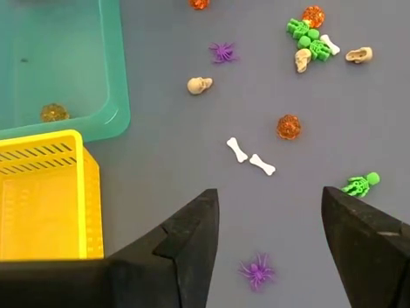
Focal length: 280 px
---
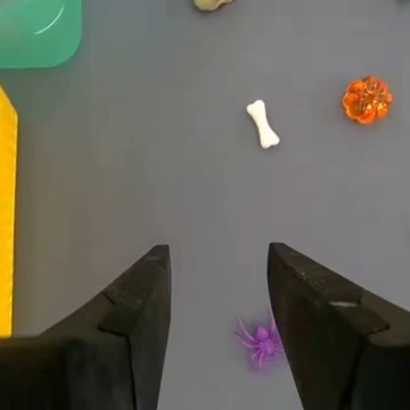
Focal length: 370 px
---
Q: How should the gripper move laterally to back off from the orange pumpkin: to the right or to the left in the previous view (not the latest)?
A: Right
